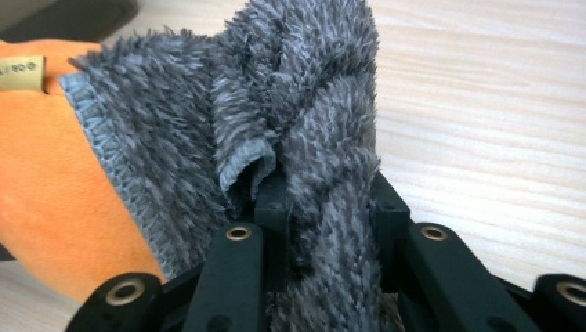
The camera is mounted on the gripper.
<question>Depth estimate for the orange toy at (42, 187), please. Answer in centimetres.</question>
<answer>11.3 cm</answer>
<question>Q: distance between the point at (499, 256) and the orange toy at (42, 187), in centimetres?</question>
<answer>21.3 cm</answer>
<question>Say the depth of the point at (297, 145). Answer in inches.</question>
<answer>3.3 in</answer>
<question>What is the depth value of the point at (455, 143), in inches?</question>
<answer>7.8 in</answer>
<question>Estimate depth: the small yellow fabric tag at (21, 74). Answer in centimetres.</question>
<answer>9.7 cm</answer>
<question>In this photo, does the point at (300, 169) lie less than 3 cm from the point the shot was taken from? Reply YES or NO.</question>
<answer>NO</answer>
